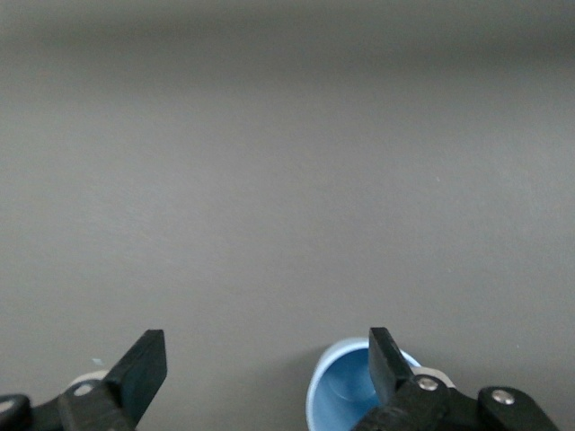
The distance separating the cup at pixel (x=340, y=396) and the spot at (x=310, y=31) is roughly 37 cm.
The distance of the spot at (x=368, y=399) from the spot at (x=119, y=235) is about 28 cm.
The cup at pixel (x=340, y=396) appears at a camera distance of 29 cm.
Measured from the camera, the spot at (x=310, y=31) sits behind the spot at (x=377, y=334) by 24 cm.
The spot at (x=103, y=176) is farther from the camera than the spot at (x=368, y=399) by 7 cm.
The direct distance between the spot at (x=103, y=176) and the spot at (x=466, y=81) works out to 39 cm.
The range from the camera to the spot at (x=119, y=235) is 35 cm.
